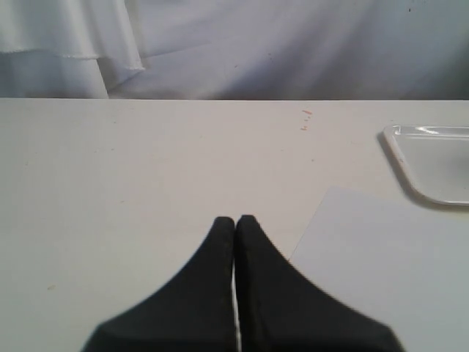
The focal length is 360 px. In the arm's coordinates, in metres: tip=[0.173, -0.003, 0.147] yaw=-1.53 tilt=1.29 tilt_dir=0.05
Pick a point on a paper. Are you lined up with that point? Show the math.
Paper: pixel (391, 259)
Where the gripper would land, going straight down: below the image
Offset right in the image ≈ 0.148 m
Offset up in the image ≈ 0.146 m
Image right, in the arm's axes = (cos(yaw), sin(yaw)) = (cos(-1.53), sin(-1.53)) = (0.041, -0.999)
Image up, in the arm's axes = (-sin(yaw), cos(yaw)) = (0.999, 0.041)
Move = offset right × image right + offset up × image up = 0.148 × (0.041, -0.999) + 0.146 × (0.999, 0.041) = (0.152, -0.142) m
Goal = tip + move = (0.173, -0.003) + (0.152, -0.142) = (0.325, -0.145) m
Distance to move = √(0.152² + (-0.142)²) = 0.208 m
Lined up (within 0.02 m)? 0.208 ≥ 0.02, so no
